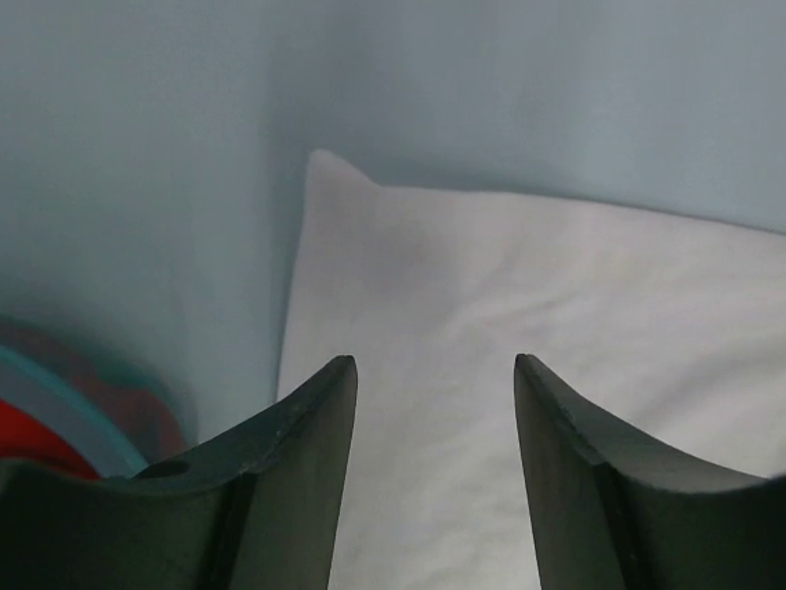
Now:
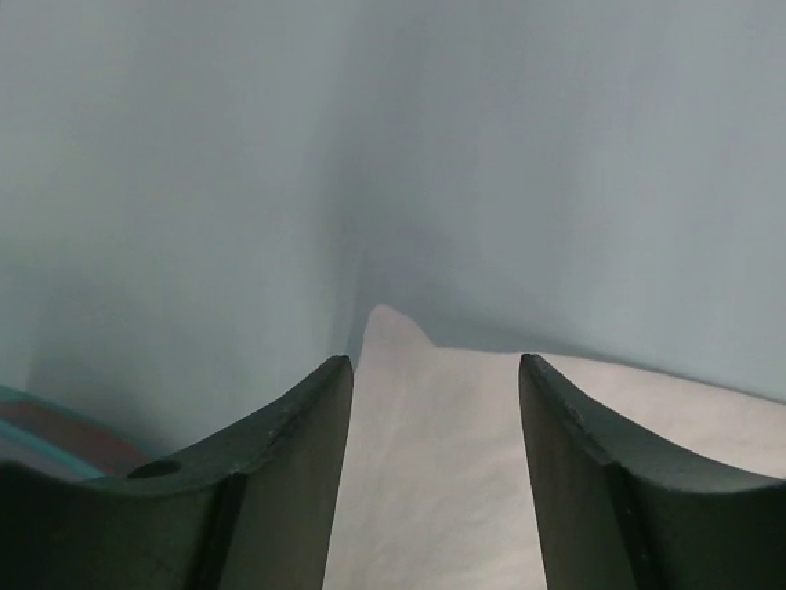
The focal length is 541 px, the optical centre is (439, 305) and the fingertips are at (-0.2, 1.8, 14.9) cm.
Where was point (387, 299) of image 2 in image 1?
[324, 145]
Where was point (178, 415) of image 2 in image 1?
[109, 307]
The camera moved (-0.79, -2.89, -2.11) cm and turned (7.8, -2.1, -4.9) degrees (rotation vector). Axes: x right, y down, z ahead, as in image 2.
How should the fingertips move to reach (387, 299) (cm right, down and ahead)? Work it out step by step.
In image 1: (324, 145)
Lens distortion: small
With the camera's turn undone = (324, 145) rotated by (-7.8, 2.1, 4.9) degrees = (358, 215)
Disparity in y = 215 - 299 = -84 px
Pixels from centre = 215 - 305 = -90 px
Depth = (focal length * move down - pixels from centre * move ahead) / disparity = (541 * (-2.89) - (-90) * (-2.11)) / (-84) = (-1563.49 - 189.9) / (-84) = -1753.39 / (-84) = 20.9 cm
Right of the camera = (x - centre x) * depth / focal length = (387 - 439) * 20.9 / 541 = -2.0 cm
Down from the camera = (y - centre y) * depth / focal length = (299 - 305) * 20.9 / 541 = -0.2 cm
From the fingertips = (right, down, depth) - fingertips = (-2.0, -0.2, 20.9) - (-0.2, 1.8, 14.9) = (-1.8, -2.0, 6.0) cm
Would the fingertips close on that exact spot? no
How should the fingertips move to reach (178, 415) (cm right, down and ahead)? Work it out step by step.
In image 1: (109, 307)
Lens distortion: small
With the camera's turn undone = (109, 307) rotated by (-7.8, 2.1, 4.9) degrees = (132, 353)
Disparity in y = 353 - 415 = -62 px
Pixels from centre = 353 - 305 = 48 px
Depth = (focal length * move down - pixels from centre * move ahead) / disparity = (541 * (-2.89) - 48 * (-2.11)) / (-62) = (-1563.49 - (-101.28)) / (-62) = -1462.21 / (-62) = 23.6 cm
Right of the camera = (x - centre x) * depth / focal length = (178 - 439) * 23.6 / 541 = -11.4 cm
Down from the camera = (y - centre y) * depth / focal length = (415 - 305) * 23.6 / 541 = 4.8 cm
From the fingertips = (right, down, depth) - fingertips = (-11.4, 4.8, 23.6) - (-0.2, 1.8, 14.9) = (-11.2, 3.0, 8.7) cm
Would the fingertips close on that exact spot? no
